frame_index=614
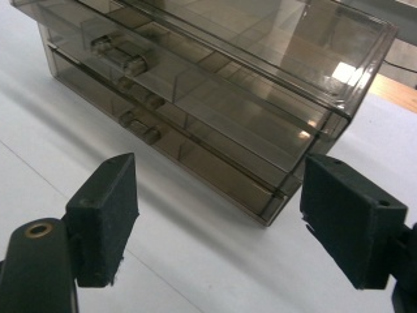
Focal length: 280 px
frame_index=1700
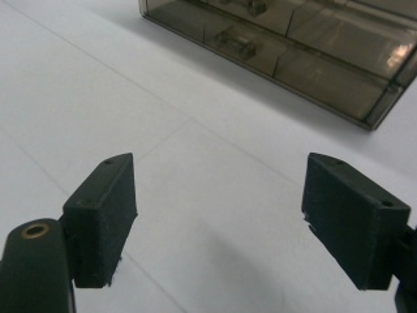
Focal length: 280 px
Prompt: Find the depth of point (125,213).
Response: 8.8 centimetres

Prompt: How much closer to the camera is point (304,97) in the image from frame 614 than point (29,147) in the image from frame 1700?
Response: 4.7 centimetres

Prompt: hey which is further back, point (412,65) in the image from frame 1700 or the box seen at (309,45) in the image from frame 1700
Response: The box seen at (309,45) in the image from frame 1700

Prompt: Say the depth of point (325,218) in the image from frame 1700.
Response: 9.1 centimetres

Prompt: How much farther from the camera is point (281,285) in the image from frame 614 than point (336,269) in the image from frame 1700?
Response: 3.7 centimetres

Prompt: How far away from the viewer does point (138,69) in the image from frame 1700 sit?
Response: 22.9 centimetres

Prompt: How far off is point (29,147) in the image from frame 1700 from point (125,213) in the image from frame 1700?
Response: 12.6 centimetres

